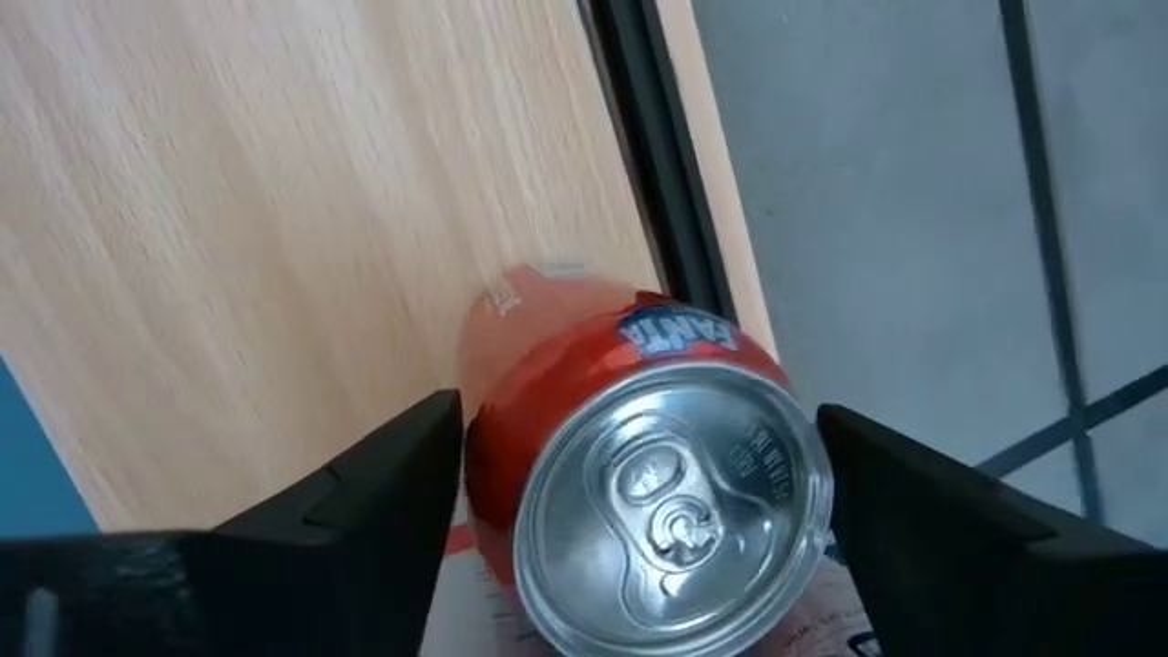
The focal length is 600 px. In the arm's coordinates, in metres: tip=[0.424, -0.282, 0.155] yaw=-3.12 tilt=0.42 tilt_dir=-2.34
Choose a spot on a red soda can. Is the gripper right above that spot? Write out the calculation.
Red soda can: at (637, 484)
Going straight down, the gripper lands at: (647, 432)
Gap right in the picture ≈ -0.008 m
Gap up in the picture ≈ -0.004 m
Picture right, in the arm's axes = (cos(yaw), sin(yaw)) = (cos(-3.12), sin(-3.12)) = (-1.000, -0.022)
Picture up, in the arm's axes = (-sin(yaw), cos(yaw)) = (0.022, -1.000)
Move = gap right × picture right + gap up × picture up = -0.008 × (-1.000, -0.022) + (-0.004) × (0.022, -1.000) = (0.008, 0.004) m
Target = tip + move = (0.424, -0.282) + (0.008, 0.004) = (0.432, -0.278) m
Length of the move = √(0.008² + 0.004²) = 0.009 m
Lined up (within 0.02 m)? 0.009 < 0.02, so yes
